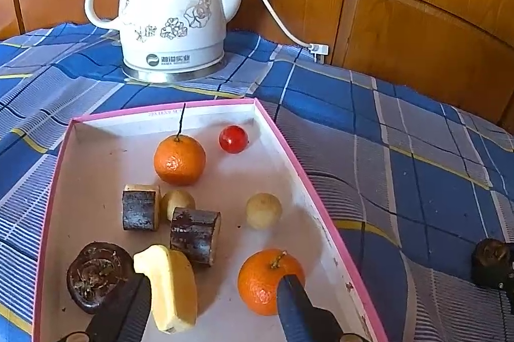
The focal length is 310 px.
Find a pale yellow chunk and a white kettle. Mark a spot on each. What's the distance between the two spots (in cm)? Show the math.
Pale yellow chunk: at (174, 304), depth ~ 14.9 cm
White kettle: at (177, 11), depth ~ 32.3 cm
Difference across the image ~ 27.8 cm
Depth difference = 32.3 - 14.9 = 17.4 cm
Straight-line distance = sqrt(difference across the image**2 + depth difference**2) = sqrt(27.8**2 + 17.4**2) = 32.8 cm
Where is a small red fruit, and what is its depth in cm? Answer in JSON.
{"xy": [233, 139], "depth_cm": 26.9}
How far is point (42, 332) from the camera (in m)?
0.143
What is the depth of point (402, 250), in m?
0.214
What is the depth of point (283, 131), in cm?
30.3
